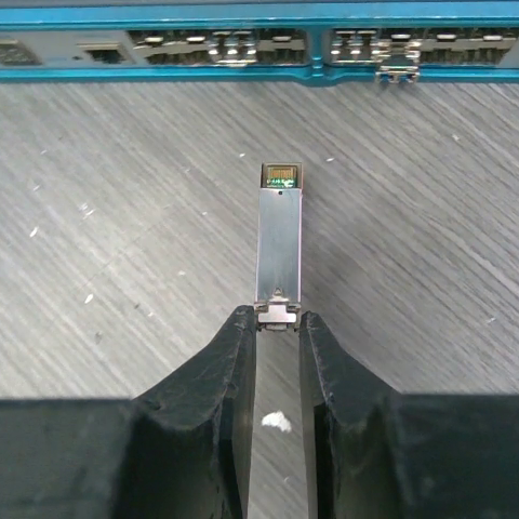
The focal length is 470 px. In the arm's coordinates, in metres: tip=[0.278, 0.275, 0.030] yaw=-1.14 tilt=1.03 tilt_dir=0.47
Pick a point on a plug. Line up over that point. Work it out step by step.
Plug: at (278, 243)
Where the gripper would land: (277, 321)
Gap right in the picture ~ 0.001 m
Gap up in the picture ~ 0.023 m
Picture right, in the arm's axes = (cos(yaw), sin(yaw)) = (cos(-1.14), sin(-1.14)) = (0.418, -0.909)
Picture up, in the arm's axes = (-sin(yaw), cos(yaw)) = (0.909, 0.418)
Move = gap right * picture right + gap up * picture up = 0.001 * (0.418, -0.909) + 0.023 * (0.909, 0.418) = (0.021, 0.009) m
New position = tip + move = (0.278, 0.275) + (0.021, 0.009) = (0.299, 0.284) m
Distance to move = sqrt(0.021**2 + 0.009**2) = 0.023 m
Lined up to begin with (within 0.02 m)? 0.023 >= 0.02, so no
